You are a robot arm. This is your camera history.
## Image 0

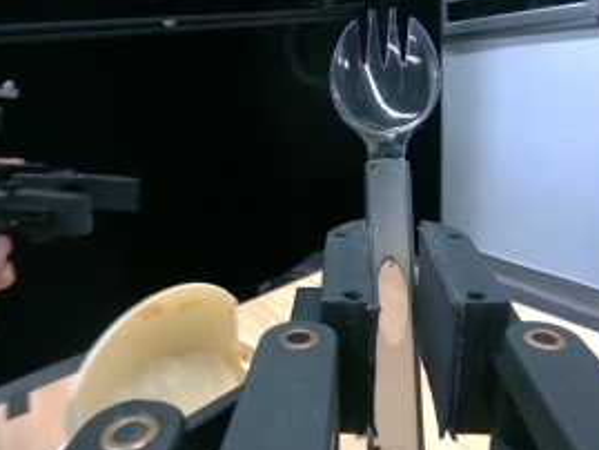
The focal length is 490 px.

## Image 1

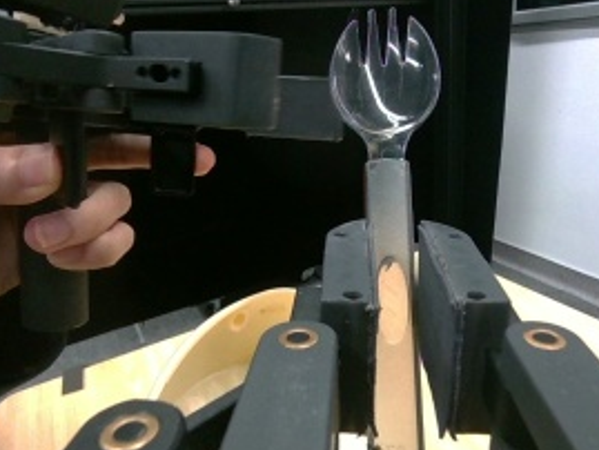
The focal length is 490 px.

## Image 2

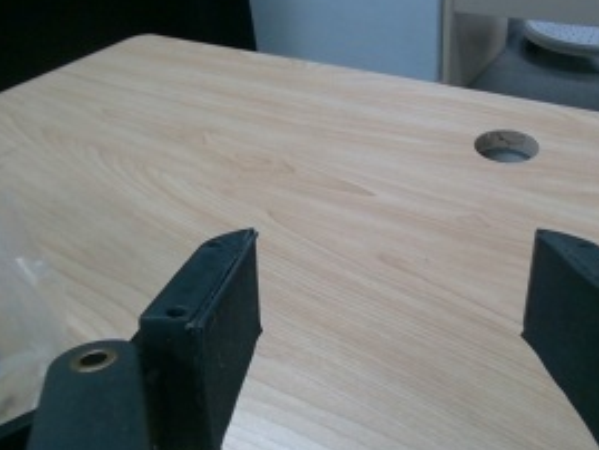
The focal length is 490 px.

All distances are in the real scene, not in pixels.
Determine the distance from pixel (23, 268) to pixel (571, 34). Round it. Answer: 6 ft
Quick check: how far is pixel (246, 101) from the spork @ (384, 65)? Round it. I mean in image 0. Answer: 5 ft
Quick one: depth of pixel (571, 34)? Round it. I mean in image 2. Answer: 6 ft
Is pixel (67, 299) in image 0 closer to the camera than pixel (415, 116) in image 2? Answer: No
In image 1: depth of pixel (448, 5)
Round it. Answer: 5 ft
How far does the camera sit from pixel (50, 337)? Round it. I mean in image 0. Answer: 5 ft
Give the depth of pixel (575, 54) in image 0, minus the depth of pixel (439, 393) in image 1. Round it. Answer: 4 ft
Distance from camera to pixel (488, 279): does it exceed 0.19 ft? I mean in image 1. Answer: Yes
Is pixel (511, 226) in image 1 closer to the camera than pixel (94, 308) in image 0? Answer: No
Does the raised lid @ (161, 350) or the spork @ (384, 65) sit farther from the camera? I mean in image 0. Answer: The raised lid
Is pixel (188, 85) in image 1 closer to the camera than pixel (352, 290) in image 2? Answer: Yes
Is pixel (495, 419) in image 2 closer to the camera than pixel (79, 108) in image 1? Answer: No
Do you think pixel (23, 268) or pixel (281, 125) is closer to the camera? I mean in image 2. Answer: Pixel (23, 268)
